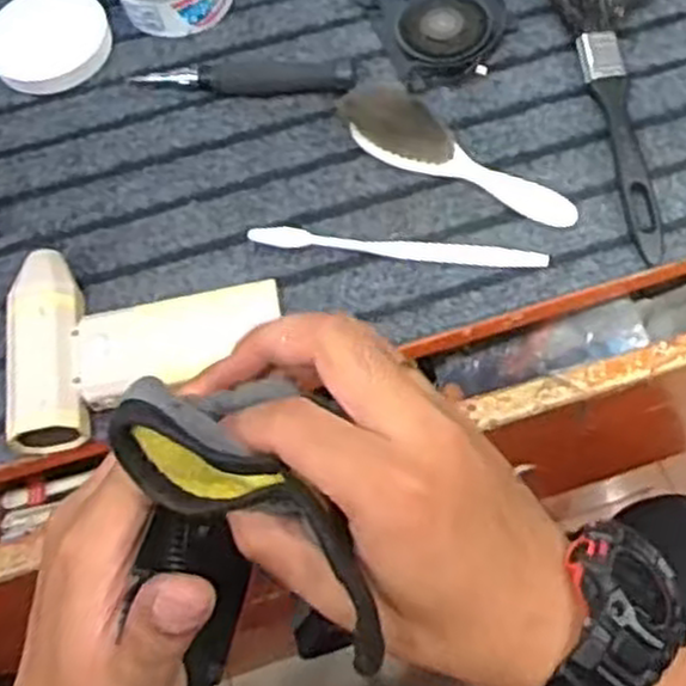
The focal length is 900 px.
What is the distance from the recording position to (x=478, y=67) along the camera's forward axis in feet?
1.765

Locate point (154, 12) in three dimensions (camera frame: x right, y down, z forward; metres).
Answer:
(-0.122, -0.216, 0.577)

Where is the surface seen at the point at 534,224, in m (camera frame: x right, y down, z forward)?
(0.108, -0.067, 0.496)

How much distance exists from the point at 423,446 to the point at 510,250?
230 millimetres

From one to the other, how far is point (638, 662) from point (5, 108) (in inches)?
19.36

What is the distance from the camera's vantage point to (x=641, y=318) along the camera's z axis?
557 millimetres

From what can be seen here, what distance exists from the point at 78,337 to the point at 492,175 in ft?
0.809

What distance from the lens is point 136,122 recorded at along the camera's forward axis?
1.858ft

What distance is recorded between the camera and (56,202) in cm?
54.7

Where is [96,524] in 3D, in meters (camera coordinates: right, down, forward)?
(-0.083, 0.060, 0.321)

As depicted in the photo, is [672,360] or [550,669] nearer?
[550,669]

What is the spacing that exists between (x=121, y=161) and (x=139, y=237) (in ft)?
0.192

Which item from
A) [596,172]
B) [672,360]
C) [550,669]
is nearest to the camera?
[550,669]

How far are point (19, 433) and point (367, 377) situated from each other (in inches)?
8.97

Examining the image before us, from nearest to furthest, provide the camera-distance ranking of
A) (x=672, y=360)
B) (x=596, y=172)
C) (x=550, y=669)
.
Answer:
(x=550, y=669) < (x=672, y=360) < (x=596, y=172)

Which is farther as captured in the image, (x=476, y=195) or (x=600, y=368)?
(x=476, y=195)

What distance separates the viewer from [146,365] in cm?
46.5

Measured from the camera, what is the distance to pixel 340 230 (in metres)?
0.512

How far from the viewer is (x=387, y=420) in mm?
296

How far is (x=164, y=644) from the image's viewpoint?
0.899 ft

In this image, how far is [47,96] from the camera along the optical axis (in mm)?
579

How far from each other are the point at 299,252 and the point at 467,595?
26.1 cm
